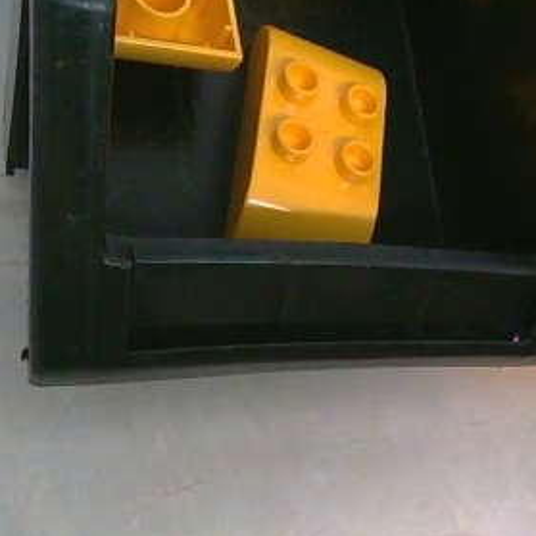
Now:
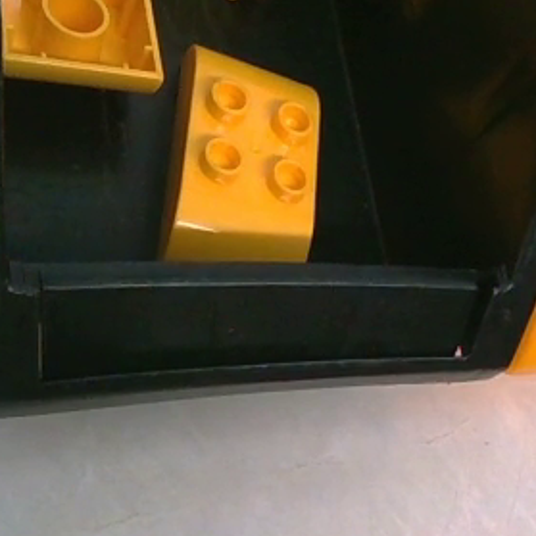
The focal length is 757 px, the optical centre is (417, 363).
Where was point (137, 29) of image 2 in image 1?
[213, 9]
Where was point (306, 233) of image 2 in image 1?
[371, 214]
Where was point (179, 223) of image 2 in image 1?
[251, 201]
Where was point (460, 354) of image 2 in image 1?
[518, 339]
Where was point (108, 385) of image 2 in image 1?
[188, 356]
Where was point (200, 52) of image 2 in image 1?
[273, 33]
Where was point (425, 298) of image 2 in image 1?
[489, 283]
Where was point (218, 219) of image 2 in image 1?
[288, 198]
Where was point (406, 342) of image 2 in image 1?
[468, 326]
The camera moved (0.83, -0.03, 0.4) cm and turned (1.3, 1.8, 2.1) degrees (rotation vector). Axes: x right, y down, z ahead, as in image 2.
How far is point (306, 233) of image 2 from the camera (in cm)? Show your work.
Match in image 1: (371, 214)
Lens distortion: small
With the camera's turn undone = (371, 214) rotated by (-1.3, -1.8, -2.1) degrees = (342, 234)
Parallax in x = 342 − 306 = 36 px
Pixels from centre = 342 − 417 = -75 px
Depth = (focal length × move right − pixels from centre × move ahead) / parallax = (757 × 0.83 − (-75) × 0.4) / 36 = (628.31 − (-30)) / 36 = 658.31 / 36 = 18.3 cm
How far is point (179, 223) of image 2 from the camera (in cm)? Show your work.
Match in image 1: (251, 201)
Lens distortion: small
With the camera's turn undone = (251, 201) rotated by (-1.3, -1.8, -2.1) degrees = (221, 224)
Parallax in x = 221 − 179 = 42 px
Pixels from centre = 221 − 417 = -196 px
Depth = (focal length × move right − pixels from centre × move ahead) / parallax = (757 × 0.83 − (-196) × 0.4) / 42 = (628.31 − (-78.4)) / 42 = 706.71 / 42 = 16.8 cm
